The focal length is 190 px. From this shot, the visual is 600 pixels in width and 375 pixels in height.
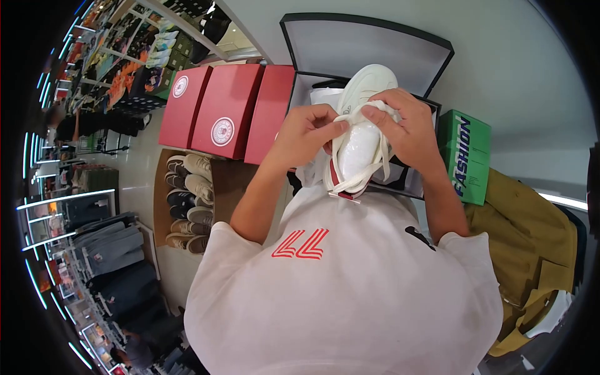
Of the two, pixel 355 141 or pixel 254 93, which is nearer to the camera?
pixel 355 141

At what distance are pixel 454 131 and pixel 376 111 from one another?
0.527 metres

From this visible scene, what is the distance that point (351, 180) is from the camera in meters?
0.259

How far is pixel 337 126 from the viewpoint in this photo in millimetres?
261

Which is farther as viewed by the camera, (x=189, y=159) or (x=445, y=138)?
(x=189, y=159)

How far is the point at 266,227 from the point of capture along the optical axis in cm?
35.5

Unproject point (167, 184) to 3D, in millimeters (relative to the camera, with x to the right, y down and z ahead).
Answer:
(-914, -37, 980)

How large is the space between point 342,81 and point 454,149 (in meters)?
0.475

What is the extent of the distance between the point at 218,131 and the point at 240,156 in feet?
0.390

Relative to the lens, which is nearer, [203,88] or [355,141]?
[355,141]

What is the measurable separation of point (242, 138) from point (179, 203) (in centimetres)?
87.5

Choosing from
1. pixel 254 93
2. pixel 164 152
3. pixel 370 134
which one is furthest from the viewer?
pixel 164 152

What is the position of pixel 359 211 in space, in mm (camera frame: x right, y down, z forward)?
(80, 34, 306)

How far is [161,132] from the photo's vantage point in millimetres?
601

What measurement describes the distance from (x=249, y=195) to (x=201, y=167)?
771mm

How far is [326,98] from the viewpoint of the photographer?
14.57 inches

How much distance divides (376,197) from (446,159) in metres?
0.435

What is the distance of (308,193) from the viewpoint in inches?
18.37

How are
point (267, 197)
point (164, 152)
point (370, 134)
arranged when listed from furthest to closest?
point (164, 152)
point (267, 197)
point (370, 134)

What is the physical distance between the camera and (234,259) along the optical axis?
292 millimetres

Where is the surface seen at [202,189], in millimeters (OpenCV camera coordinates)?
(-567, -5, 894)

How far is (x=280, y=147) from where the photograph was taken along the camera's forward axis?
27.2 cm

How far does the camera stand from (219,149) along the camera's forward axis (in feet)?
1.891
